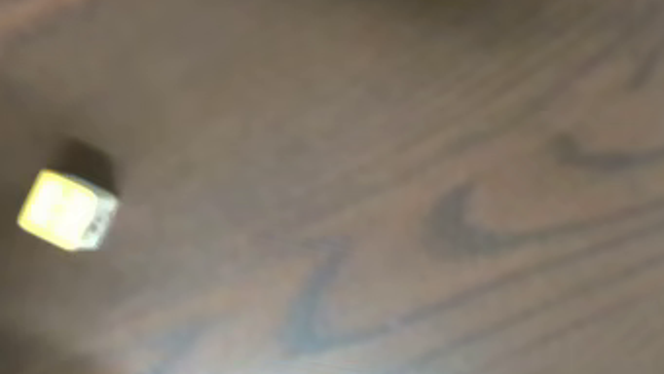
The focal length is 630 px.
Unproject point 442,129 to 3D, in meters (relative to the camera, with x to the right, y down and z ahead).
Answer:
(0.059, -0.030, 0.334)

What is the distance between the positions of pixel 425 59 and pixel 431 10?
0.027 m

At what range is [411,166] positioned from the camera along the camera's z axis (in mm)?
333

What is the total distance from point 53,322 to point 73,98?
119mm

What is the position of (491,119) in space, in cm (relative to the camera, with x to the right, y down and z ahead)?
(8.5, -3.5, 33.3)

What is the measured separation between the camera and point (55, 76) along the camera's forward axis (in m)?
0.344

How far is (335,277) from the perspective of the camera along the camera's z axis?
13.01 inches

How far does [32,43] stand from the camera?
346 millimetres

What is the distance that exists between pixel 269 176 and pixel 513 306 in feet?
0.475

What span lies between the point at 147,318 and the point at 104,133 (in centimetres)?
10.1

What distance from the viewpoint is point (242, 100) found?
339 millimetres

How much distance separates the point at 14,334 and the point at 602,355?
309mm

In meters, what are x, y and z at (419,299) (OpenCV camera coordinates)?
(0.046, 0.059, 0.328)

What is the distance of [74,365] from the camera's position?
1.091 ft

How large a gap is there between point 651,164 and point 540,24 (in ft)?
0.311

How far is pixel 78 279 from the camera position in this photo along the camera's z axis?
1.102ft

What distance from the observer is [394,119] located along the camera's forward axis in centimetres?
33.5

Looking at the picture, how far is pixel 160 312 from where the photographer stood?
1.092 feet
